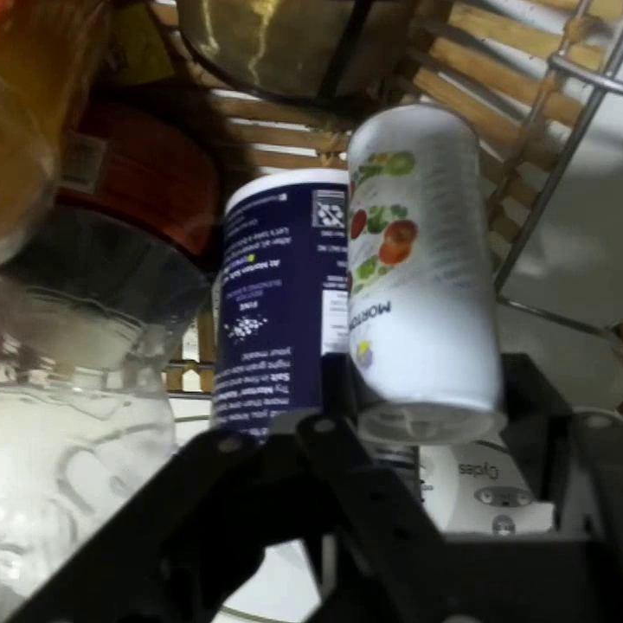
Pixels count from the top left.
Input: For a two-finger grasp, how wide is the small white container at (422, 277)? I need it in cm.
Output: about 3.7 centimetres
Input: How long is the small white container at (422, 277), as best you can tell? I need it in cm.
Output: about 9.6 centimetres
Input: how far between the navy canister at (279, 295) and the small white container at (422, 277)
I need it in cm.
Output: about 8.6 centimetres
